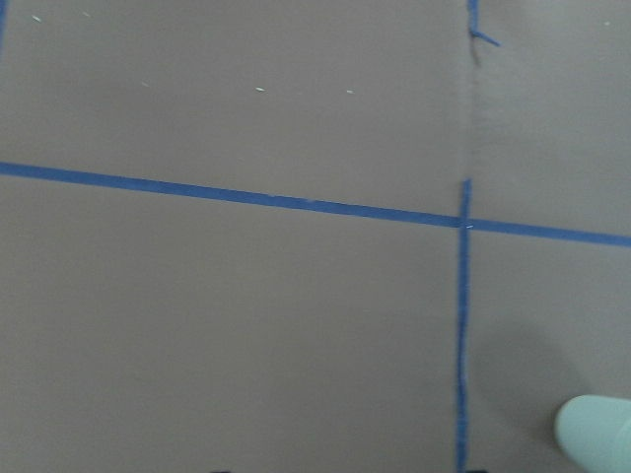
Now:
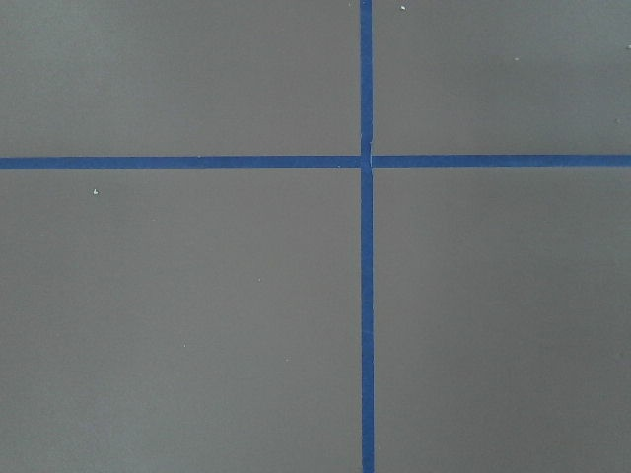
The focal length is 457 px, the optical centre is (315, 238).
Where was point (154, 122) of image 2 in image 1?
out of view
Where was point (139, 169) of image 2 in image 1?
out of view
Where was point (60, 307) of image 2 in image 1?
out of view
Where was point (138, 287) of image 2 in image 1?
out of view
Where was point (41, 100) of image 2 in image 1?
out of view
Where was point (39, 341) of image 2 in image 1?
out of view
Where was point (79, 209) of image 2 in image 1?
out of view
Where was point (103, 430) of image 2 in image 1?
out of view
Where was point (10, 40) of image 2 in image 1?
out of view
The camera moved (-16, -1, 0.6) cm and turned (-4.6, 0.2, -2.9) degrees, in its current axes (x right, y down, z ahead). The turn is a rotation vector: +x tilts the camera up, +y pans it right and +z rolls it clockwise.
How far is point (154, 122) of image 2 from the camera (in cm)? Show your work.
In image 1: out of view, so can't triangulate
Depth ~ 38.2 cm
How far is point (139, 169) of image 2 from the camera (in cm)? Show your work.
In image 1: out of view, so can't triangulate
Depth ~ 38.2 cm
